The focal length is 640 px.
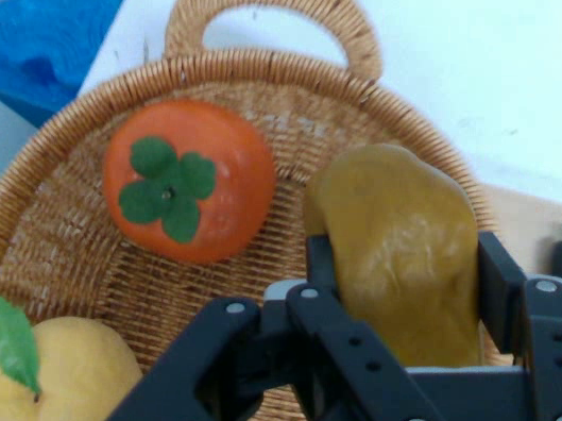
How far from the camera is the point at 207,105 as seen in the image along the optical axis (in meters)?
0.326

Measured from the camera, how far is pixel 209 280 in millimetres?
376

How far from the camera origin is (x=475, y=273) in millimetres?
173

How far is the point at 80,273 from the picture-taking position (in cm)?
37.9

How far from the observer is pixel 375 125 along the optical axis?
0.334 meters

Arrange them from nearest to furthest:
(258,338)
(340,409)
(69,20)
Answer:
(340,409) < (258,338) < (69,20)

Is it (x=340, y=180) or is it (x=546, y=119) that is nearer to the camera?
(x=340, y=180)

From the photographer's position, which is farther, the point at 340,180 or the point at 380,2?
the point at 380,2

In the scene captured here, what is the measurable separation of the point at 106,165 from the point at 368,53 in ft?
0.456

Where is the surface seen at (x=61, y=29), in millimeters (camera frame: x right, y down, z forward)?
(-167, -138, 494)

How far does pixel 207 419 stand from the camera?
0.103 m

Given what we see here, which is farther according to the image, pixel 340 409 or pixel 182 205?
pixel 182 205

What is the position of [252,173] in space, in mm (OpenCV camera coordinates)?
(-14, -18, 321)

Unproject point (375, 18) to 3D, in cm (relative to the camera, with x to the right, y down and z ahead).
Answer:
(6.3, -12.7, 42.2)

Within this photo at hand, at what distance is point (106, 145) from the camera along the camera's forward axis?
1.155 feet

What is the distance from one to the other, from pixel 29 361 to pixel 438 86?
0.930ft

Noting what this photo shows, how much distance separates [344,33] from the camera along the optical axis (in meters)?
0.295

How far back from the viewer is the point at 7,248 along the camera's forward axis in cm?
34.0

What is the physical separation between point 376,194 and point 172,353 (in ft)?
0.266

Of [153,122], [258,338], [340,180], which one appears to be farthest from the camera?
[153,122]

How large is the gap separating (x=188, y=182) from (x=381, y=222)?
0.516ft

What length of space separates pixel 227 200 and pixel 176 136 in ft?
0.129

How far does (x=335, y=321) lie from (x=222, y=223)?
0.625 ft
